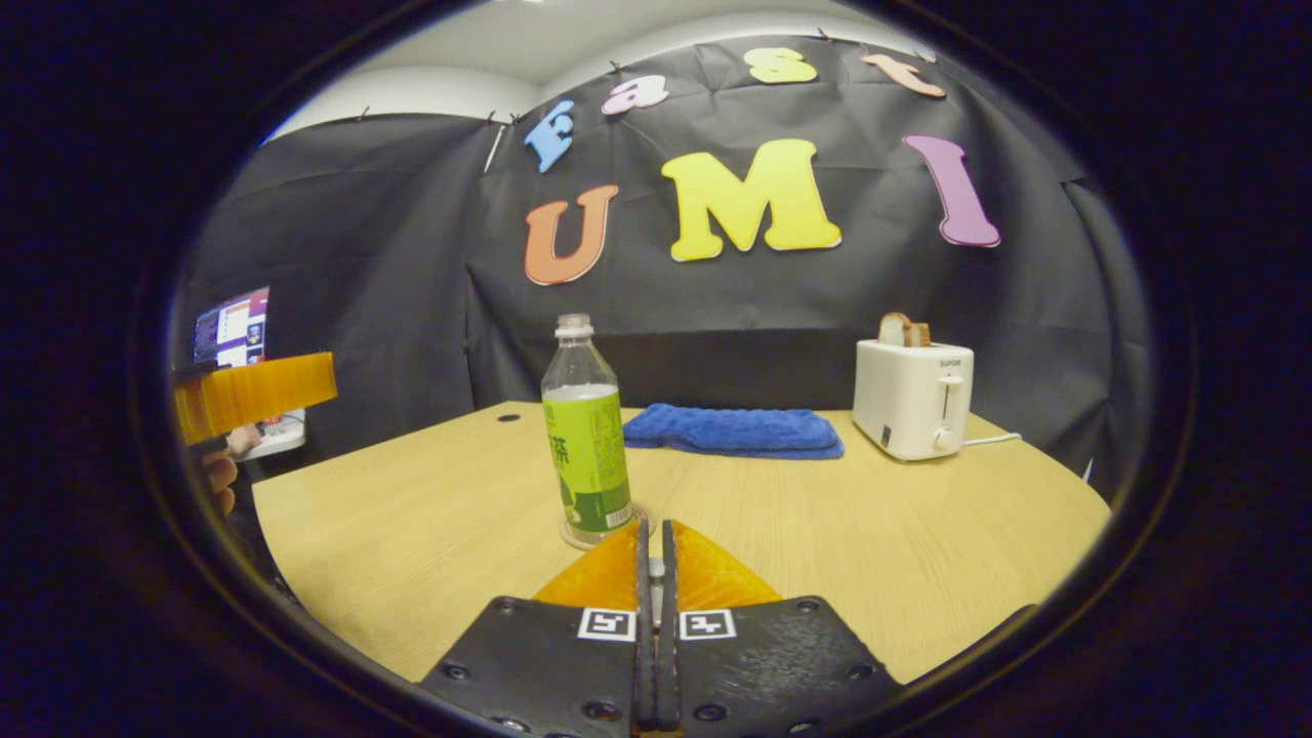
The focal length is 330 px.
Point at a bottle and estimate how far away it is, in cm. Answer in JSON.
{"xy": [580, 385], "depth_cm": 22.4}
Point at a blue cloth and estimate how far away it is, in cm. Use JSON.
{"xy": [772, 434], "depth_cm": 45.1}
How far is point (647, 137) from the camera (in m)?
0.640
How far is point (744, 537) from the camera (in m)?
0.248
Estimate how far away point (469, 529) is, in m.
0.259
